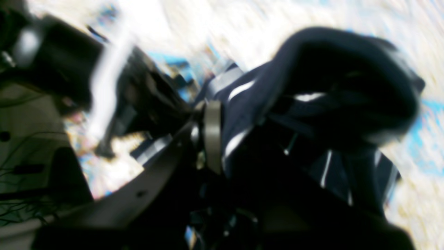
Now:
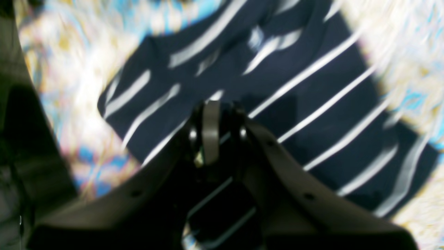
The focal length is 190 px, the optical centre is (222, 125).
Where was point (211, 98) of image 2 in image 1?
hidden
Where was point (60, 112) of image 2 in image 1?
[93, 167]
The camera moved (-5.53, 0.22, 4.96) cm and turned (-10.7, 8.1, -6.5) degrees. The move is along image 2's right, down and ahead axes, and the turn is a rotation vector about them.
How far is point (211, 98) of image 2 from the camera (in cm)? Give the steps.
Same point in image 1: hidden, so can't triangulate
Depth ≈ 18.2 cm
